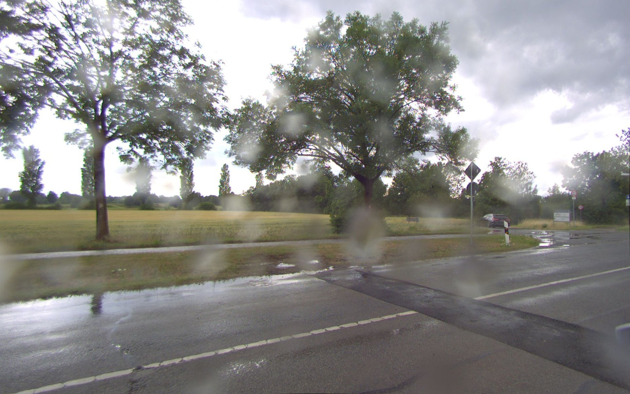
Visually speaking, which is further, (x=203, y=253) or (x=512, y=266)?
(x=203, y=253)

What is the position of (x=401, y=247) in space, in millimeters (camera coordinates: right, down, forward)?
(3146, 1736, 12119)

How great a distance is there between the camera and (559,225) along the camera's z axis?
30.1m

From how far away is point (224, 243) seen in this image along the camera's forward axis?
43.4 feet

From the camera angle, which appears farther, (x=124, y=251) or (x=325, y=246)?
(x=325, y=246)

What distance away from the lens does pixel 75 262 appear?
27.5ft

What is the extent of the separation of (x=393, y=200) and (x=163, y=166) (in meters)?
63.1

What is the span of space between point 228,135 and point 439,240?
38.8 ft

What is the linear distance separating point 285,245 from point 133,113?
285 inches

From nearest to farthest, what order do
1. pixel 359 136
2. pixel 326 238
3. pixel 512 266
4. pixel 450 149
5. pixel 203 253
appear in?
pixel 512 266 < pixel 203 253 < pixel 326 238 < pixel 359 136 < pixel 450 149

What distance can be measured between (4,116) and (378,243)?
491 inches

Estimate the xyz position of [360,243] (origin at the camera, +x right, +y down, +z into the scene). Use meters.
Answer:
(1.70, 1.68, 12.88)

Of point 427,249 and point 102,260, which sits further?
point 427,249

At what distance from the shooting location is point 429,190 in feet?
231

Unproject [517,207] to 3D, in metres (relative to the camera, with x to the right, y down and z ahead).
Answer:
(32.92, 1.33, 53.08)

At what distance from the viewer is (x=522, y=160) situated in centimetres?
5528

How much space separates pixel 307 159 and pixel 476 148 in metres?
11.7

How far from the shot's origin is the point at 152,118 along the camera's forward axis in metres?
11.1

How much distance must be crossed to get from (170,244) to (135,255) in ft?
11.6

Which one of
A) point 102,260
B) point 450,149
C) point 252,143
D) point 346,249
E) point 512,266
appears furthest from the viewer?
point 450,149

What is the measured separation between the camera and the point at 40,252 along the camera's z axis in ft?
34.1

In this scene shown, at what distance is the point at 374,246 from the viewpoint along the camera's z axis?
1218 centimetres

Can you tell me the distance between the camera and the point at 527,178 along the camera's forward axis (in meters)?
55.0
